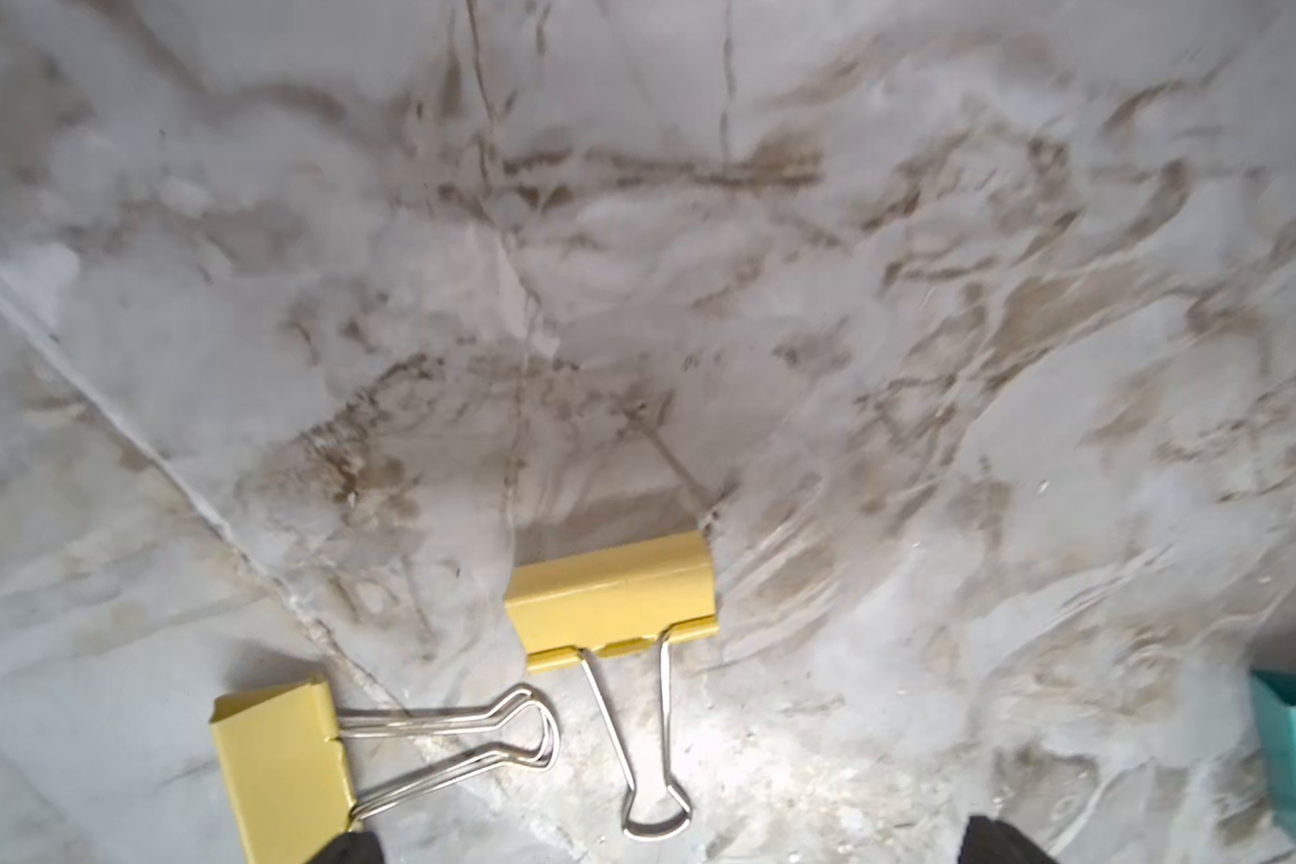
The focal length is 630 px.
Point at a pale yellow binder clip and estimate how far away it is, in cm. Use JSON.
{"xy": [619, 600], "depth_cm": 16.0}
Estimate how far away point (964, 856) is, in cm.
9.4
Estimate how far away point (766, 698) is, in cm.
17.9
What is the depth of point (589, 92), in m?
0.154
